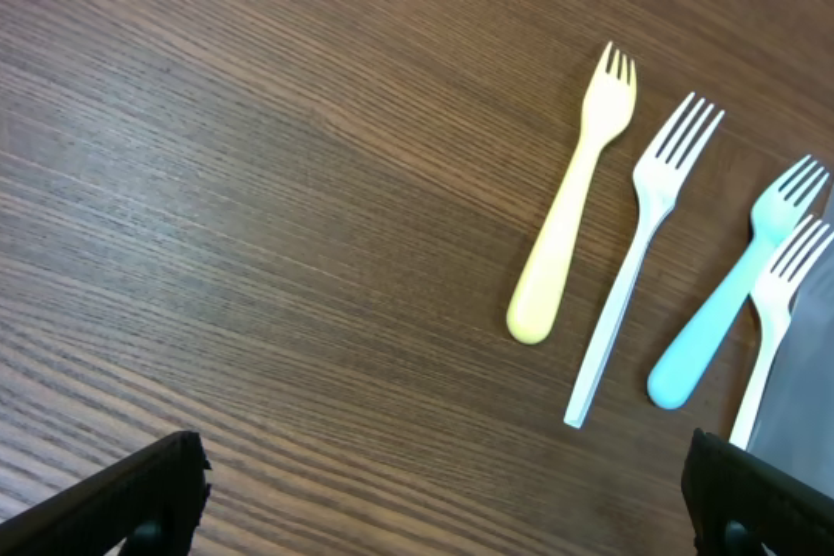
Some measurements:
Depth-wise, along the approach, the yellow plastic fork at <570, 218> lies in front of the fingers by 15.4 centimeters.
Compared with the jaws, the blue plastic fork at <725, 315> is off to the right.
The gripper's remaining advance to be level with the blue plastic fork at <725, 315> is 14.5 centimeters.
Aligning the TCP with the white plastic fork at <633, 263> requires a shift to the right.
